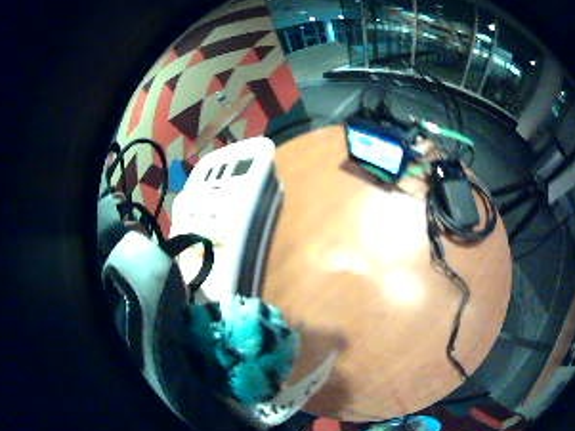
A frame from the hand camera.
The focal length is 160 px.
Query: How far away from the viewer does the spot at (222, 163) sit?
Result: Roughly 36.3 centimetres from the viewpoint.
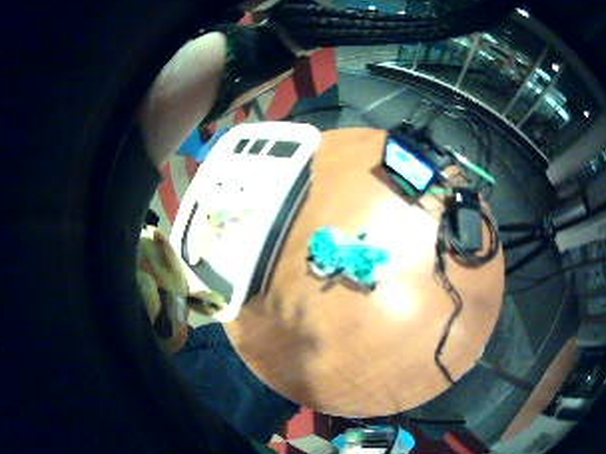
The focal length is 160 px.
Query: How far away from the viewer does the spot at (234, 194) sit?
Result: Roughly 38.9 centimetres from the viewpoint.
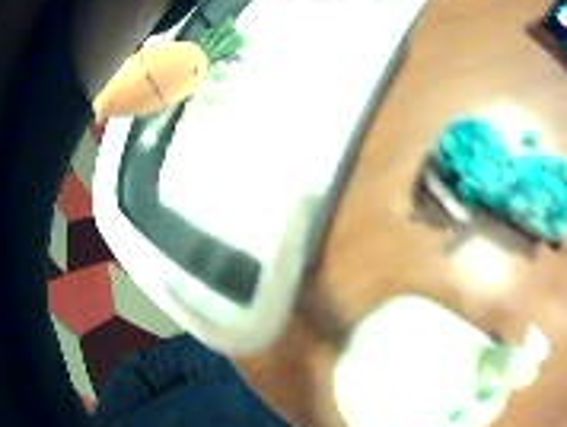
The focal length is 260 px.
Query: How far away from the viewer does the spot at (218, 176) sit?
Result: Roughly 27.4 centimetres from the viewpoint.
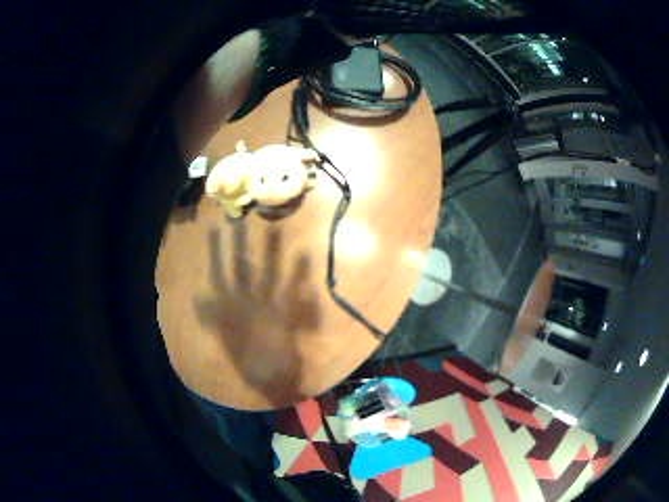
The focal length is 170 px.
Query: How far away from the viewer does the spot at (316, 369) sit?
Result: Roughly 19.7 centimetres from the viewpoint.
